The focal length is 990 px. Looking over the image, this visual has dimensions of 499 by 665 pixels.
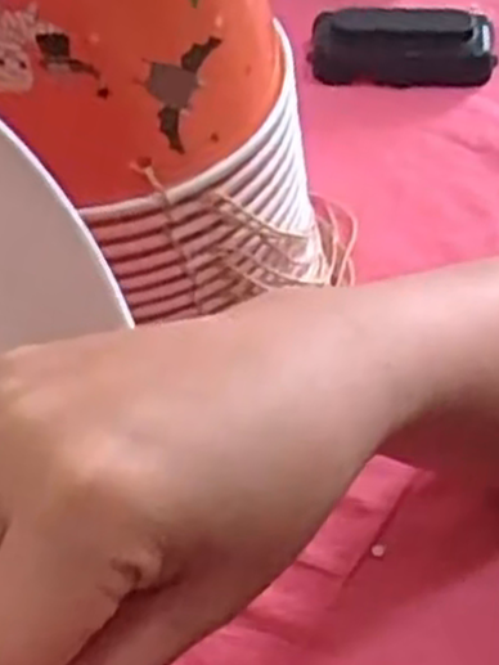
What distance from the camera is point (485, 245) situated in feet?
1.72

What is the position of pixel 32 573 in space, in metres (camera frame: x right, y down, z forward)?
(-0.039, 0.044, 0.182)

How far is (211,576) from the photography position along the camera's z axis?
20.5 cm

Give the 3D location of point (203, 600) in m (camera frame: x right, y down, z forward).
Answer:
(-0.010, 0.056, 0.208)

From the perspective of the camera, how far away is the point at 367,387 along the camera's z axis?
23.2 cm

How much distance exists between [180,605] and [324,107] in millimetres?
445

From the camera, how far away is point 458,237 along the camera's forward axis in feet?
1.73

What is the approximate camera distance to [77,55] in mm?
324

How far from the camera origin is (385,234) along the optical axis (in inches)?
20.82

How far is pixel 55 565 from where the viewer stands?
18.2cm

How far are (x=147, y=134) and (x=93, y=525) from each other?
191 millimetres

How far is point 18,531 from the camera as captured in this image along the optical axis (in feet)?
0.60

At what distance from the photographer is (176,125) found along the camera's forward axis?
0.35m

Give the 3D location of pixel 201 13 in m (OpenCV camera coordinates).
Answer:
(-0.014, -0.100, 0.340)

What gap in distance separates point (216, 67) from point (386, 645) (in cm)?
21.5

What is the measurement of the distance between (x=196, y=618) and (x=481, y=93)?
46.9 cm
